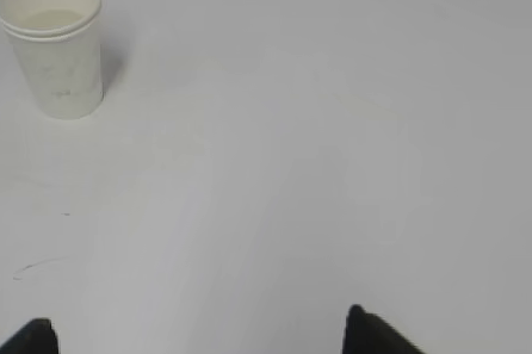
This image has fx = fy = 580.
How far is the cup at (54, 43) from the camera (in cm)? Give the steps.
Physical size ≈ 5.9 cm
Edge pixels: (13, 44), (100, 42)
Apparent size = √((100 - 13)² + (44 - 42)²) = 87 px
Distance = focal length · physical size / apparent size = 580 · 5.9 / 87 = 39.3 cm
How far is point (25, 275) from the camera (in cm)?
37.8
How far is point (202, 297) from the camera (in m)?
0.37
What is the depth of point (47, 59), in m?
0.40
